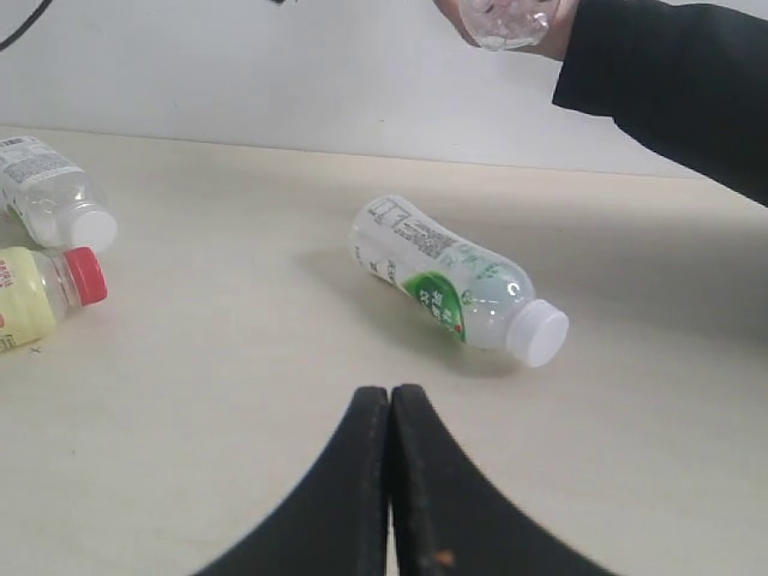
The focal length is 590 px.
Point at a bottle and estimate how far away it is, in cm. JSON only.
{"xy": [475, 291], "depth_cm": 36.4}
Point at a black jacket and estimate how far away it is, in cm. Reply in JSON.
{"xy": [678, 72], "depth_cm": 38.9}
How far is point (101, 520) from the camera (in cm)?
30.7
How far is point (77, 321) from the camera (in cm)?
43.6
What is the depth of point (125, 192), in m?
0.61
